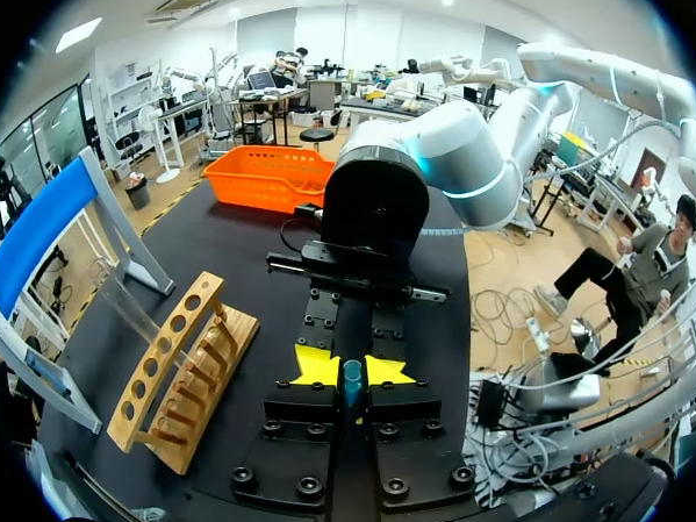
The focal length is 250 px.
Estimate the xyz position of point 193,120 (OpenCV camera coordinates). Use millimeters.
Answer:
(-2912, -2670, 3414)

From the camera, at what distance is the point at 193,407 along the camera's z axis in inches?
8.36

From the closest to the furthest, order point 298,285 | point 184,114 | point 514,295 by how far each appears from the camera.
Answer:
point 298,285 → point 514,295 → point 184,114

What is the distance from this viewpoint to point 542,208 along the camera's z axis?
223.6 centimetres

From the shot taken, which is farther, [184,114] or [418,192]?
[184,114]

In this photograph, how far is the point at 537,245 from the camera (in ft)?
5.704

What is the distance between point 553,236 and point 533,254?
62.5cm

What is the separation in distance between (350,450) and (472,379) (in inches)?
37.09

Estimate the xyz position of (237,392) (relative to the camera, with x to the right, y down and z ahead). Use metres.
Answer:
(-0.135, 0.159, 0.249)

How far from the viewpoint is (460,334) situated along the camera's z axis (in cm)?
32.3

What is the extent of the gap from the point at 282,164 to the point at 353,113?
3.836ft

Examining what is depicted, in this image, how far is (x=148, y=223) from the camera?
5.421 feet

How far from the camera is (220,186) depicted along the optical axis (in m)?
0.471

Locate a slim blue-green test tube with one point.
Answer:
(351,385)

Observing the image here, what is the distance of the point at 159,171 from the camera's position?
239.5 cm

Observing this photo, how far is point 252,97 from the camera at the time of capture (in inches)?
67.31

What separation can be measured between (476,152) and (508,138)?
0.288 ft

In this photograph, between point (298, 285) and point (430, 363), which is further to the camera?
point (298, 285)
